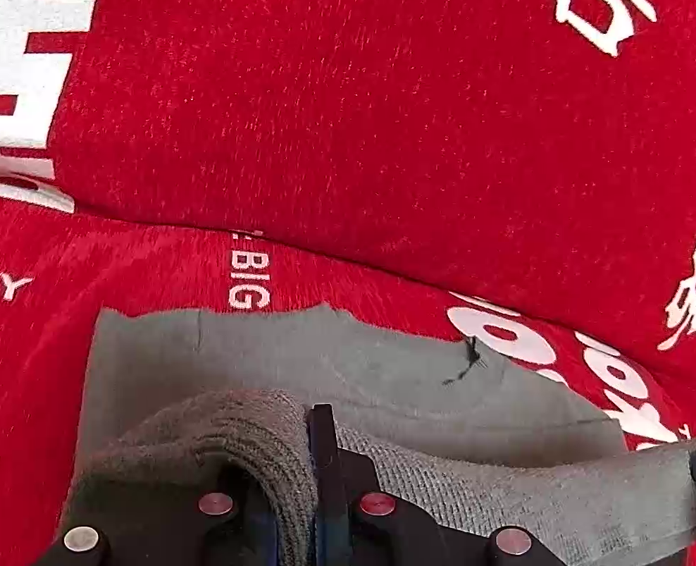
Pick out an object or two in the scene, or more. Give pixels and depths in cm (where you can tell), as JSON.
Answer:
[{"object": "grey-brown knitted garment", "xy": [483, 504], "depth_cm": 14.2}, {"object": "small dark thread", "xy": [473, 361]}]

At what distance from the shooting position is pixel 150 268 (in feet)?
1.067

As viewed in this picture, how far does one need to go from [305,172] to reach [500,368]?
9.04 inches

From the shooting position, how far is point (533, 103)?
1.006 feet

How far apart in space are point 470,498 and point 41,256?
1.174ft

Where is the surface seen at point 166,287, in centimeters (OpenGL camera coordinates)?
(-14.0, -0.3, -31.5)

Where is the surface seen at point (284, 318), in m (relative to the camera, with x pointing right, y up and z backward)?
(-0.046, -0.026, -0.312)

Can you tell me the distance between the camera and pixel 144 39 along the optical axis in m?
0.272

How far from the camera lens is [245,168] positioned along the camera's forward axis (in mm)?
321

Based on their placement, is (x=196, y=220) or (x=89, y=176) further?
(x=196, y=220)

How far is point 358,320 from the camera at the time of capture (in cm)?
34.8

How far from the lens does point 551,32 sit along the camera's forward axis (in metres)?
0.282

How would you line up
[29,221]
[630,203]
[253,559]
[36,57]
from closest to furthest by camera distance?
1. [253,559]
2. [36,57]
3. [29,221]
4. [630,203]

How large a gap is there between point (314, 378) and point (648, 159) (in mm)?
373

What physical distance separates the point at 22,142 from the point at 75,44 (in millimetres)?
93

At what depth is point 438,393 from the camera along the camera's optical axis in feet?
1.035

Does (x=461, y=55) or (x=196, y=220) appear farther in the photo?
(x=196, y=220)

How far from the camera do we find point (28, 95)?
0.264m
